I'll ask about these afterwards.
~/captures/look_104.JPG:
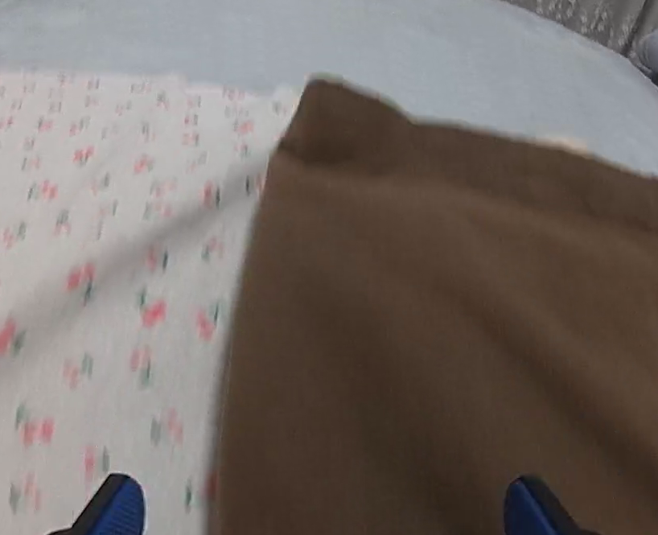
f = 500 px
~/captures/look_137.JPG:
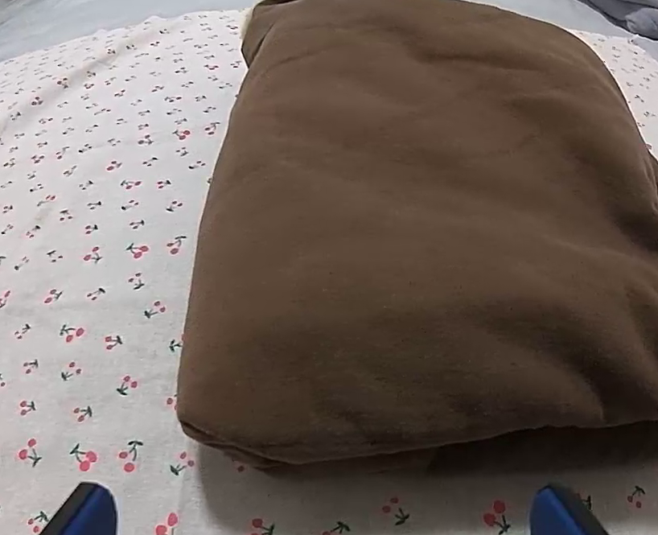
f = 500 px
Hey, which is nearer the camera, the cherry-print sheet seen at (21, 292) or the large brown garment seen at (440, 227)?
the large brown garment
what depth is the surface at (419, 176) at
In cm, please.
~24.9 cm
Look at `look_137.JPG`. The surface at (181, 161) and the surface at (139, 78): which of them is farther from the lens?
the surface at (139, 78)
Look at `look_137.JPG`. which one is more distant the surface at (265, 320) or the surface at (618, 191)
the surface at (618, 191)
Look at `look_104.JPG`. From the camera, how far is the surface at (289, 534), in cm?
~13.3 cm
